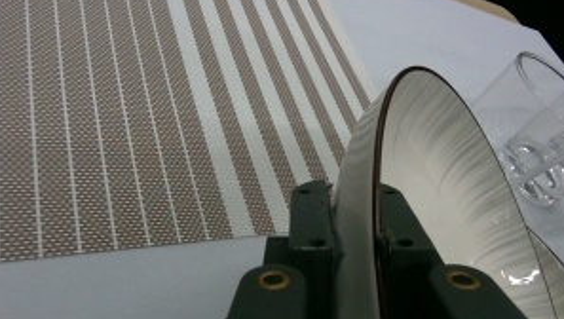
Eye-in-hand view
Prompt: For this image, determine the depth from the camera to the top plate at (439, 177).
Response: about 187 mm

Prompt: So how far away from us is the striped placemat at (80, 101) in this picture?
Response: about 205 mm

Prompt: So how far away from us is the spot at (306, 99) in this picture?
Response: about 278 mm

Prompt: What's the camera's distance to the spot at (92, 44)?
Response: about 230 mm

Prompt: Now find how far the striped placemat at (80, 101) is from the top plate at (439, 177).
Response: about 174 mm

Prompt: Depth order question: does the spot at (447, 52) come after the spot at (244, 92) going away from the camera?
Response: yes

